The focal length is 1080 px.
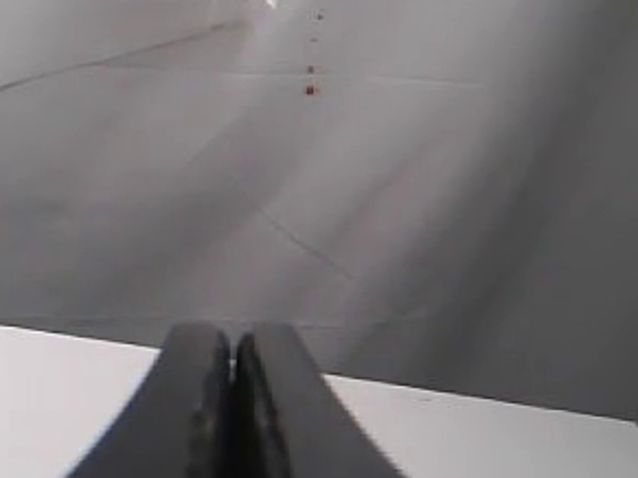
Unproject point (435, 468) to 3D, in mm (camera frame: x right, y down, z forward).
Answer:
(65, 131, 645)

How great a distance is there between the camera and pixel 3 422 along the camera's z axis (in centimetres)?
59.5

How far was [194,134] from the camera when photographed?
3.147 ft

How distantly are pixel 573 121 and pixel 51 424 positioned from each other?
23.17 inches

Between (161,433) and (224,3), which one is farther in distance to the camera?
(224,3)

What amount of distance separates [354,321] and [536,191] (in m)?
0.208

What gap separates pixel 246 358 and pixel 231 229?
894mm

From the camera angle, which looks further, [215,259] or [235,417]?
[215,259]

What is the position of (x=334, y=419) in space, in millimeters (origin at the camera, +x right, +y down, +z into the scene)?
(1, 16, 96)

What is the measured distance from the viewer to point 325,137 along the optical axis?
3.201 ft

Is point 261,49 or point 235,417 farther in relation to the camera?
point 261,49

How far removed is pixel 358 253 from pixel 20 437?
0.487 meters

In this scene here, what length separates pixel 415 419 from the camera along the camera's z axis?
699 millimetres

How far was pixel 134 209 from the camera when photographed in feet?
3.212

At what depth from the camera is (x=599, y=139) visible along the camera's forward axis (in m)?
1.010

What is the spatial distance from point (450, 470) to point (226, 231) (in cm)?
40.9

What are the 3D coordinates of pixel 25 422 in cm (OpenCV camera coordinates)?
(-16.3, 10.2, 60.0)

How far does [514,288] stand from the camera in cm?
105.6

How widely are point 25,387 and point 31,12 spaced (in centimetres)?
39.2

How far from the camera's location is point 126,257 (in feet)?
3.265

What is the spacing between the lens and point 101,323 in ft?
3.336
